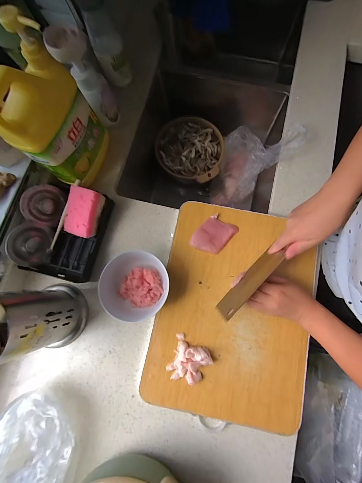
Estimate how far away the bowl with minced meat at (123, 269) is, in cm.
41.7
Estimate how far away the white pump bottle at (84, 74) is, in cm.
43.5
